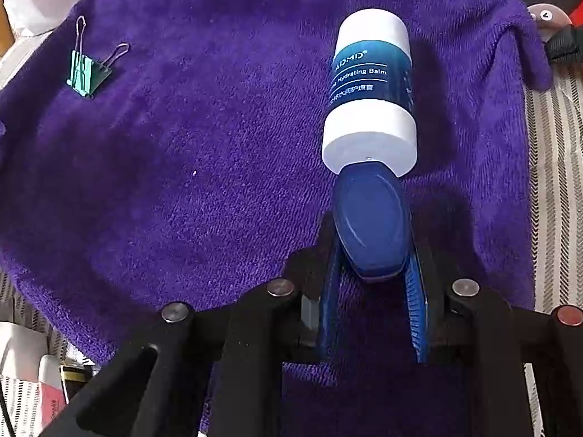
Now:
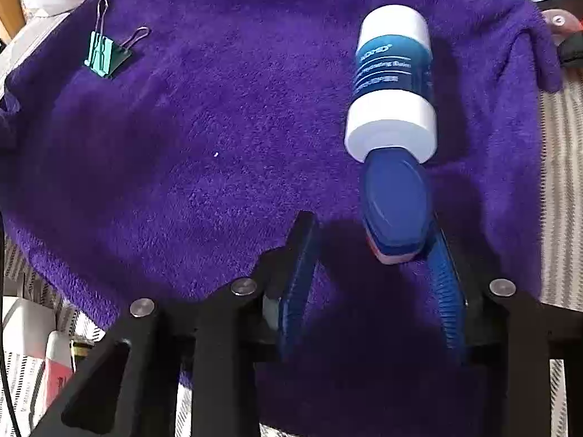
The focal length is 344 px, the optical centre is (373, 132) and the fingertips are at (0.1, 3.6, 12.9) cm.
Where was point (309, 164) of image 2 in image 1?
[288, 179]
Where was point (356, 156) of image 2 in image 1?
[334, 170]
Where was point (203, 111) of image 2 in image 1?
[181, 128]
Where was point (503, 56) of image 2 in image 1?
[487, 56]
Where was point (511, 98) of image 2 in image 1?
[496, 100]
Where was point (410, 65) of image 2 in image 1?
[387, 72]
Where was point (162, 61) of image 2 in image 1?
[142, 77]
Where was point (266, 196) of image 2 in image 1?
[245, 215]
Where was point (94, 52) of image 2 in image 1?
[75, 71]
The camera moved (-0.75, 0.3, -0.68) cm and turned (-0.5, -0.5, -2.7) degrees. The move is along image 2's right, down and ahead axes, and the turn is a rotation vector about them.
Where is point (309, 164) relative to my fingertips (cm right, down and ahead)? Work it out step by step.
Same point in image 1: (288, 179)
Lens distortion: small
With the camera's turn undone = (288, 179) rotated by (0.5, 0.5, 2.7) degrees = (289, 172)
Shift in x = 289 − 309 = -20 px
Pixels from centre = 289 − 373 = -84 px
Depth = (focal length × move right − pixels from centre × move ahead) ÷ shift = (344 × (-0.75) − (-84) × (-0.68)) ÷ (-20) = (-258 − 57.12) ÷ (-20) = -315.12 ÷ (-20) = 15.8 cm
Right of the camera = (x − centre x) × depth ÷ focal length = (309 − 373) × 15.8 ÷ 344 = -2.9 cm
Down from the camera = (y − centre y) × depth ÷ focal length = (164 − 132) × 15.8 ÷ 344 = 1.5 cm
Offset = (right, down, depth) − fingertips = (-2.9, 1.5, 15.8) − (0.1, 3.6, 12.9) = (-3.0, -2.1, 2.9) cm
Would closing now pinch that exact spot? no
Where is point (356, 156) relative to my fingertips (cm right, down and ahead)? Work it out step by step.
Same point in image 1: (334, 170)
Lens distortion: small
With the camera's turn undone = (334, 170) rotated by (0.5, 0.5, 2.7) degrees = (335, 165)
Shift in x = 335 − 356 = -21 px
Pixels from centre = 335 − 373 = -38 px
Depth = (focal length × move right − pixels from centre × move ahead) ÷ shift = (344 × (-0.75) − (-38) × (-0.68)) ÷ (-21) = (-258 − 25.84) ÷ (-21) = -283.84 ÷ (-21) = 13.5 cm
Right of the camera = (x − centre x) × depth ÷ focal length = (356 − 373) × 13.5 ÷ 344 = -0.7 cm
Down from the camera = (y − centre y) × depth ÷ focal length = (156 − 132) × 13.5 ÷ 344 = 0.9 cm
Offset = (right, down, depth) − fingertips = (-0.7, 0.9, 13.5) − (0.1, 3.6, 12.9) = (-0.8, -2.7, 0.6) cm
Would closing now pinch that exact spot? no
